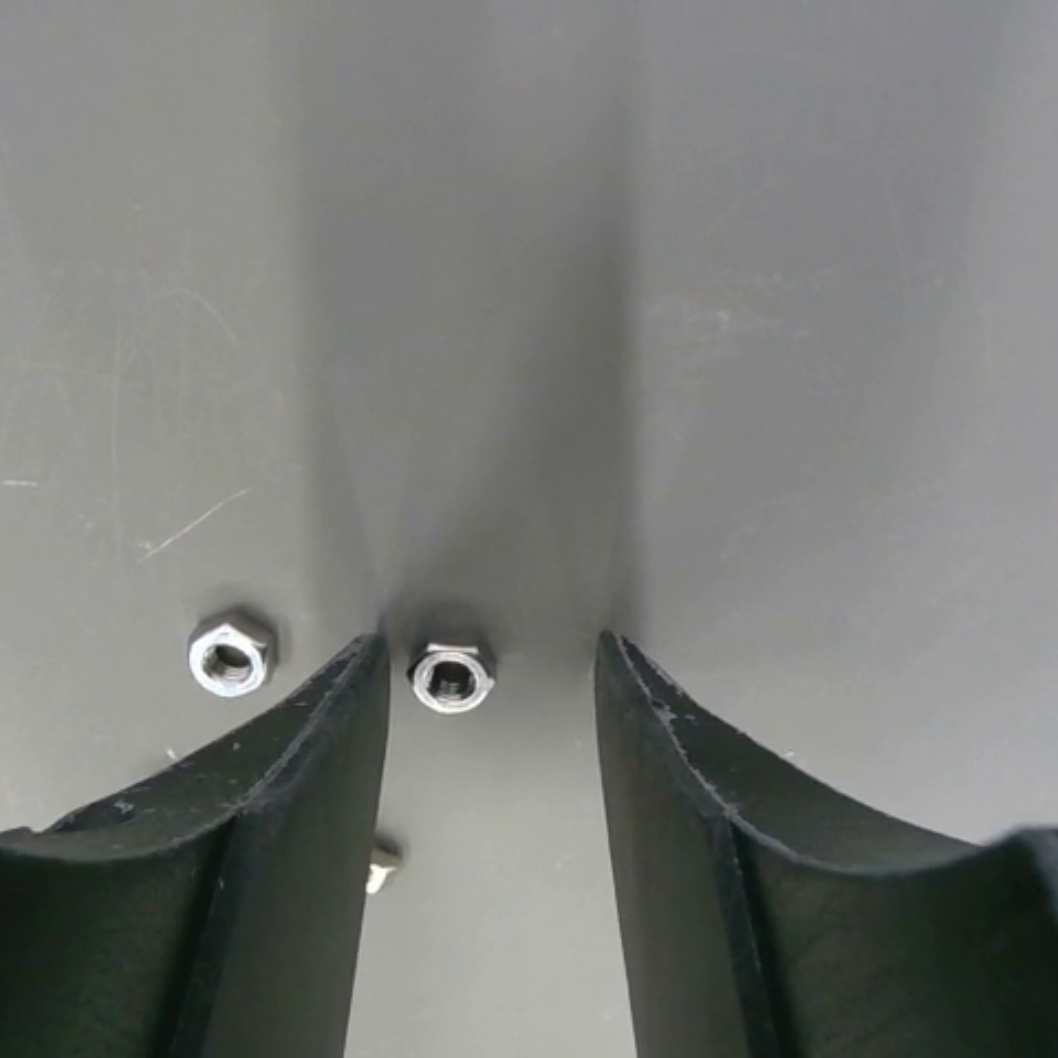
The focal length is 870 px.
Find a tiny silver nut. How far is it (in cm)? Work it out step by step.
Pixel: (450, 677)
Edges: (411, 678), (494, 678)
Span in the image = 494 - 411 = 83 px
True span ≈ 1.5 cm
Depth = focal length · true span / span in the image = 870 · 1.5 / 83 = 15.7 cm
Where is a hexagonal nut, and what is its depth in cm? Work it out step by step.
Pixel: (230, 649)
Edges: (188, 655), (274, 655)
Span in the image = 274 - 188 = 86 px
True span ≈ 1.5 cm
Depth = focal length · true span / span in the image = 870 · 1.5 / 86 = 15.2 cm
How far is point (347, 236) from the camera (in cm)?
12.2
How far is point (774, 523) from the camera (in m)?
0.140
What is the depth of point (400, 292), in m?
0.125
